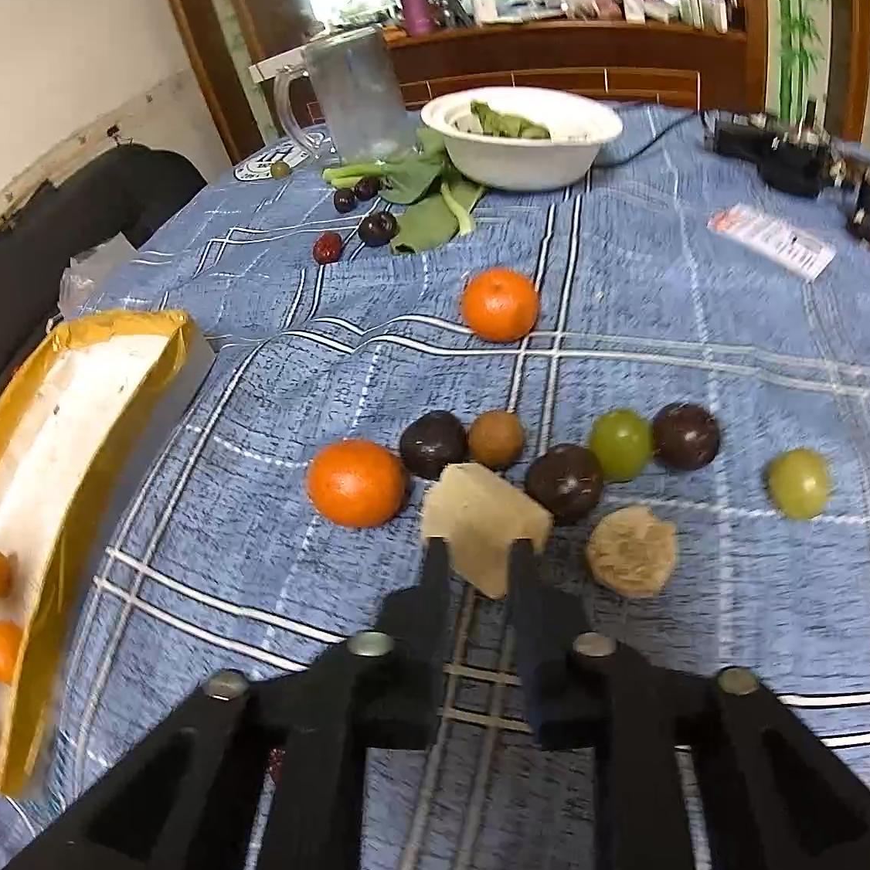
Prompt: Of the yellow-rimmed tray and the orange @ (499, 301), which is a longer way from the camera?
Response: yellow-rimmed tray

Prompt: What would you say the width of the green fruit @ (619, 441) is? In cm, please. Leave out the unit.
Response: 2.2

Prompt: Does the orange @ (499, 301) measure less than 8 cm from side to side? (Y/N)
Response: Y

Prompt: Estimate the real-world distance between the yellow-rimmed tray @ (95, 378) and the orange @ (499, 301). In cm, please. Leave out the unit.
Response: 31.3

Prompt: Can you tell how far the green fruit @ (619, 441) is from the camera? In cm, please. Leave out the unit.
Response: 15.8

